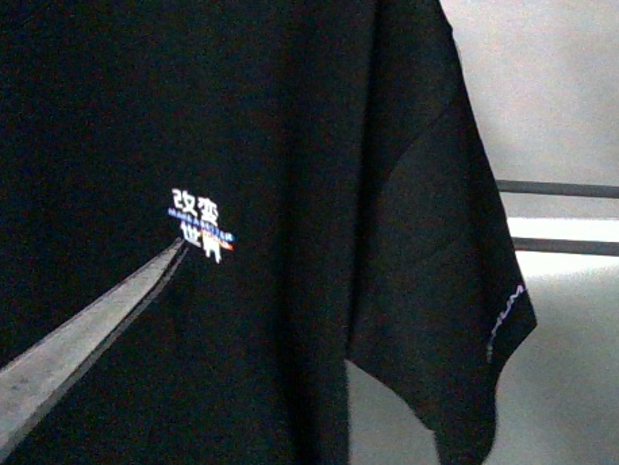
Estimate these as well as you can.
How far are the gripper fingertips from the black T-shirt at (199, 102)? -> approximately 7.5 in
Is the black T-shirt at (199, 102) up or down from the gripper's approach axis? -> down
